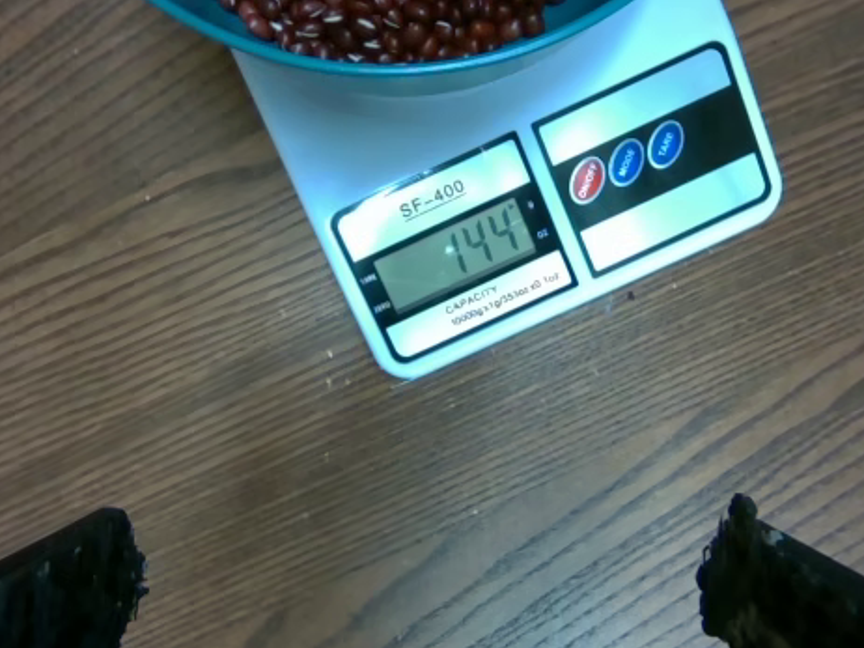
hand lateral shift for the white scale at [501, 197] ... Right 0.02m.
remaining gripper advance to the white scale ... 0.13m.
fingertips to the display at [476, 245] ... 0.13m.
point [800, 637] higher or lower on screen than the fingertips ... Lower.
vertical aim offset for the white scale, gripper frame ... Up 0.02m.
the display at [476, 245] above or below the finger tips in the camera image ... Above.
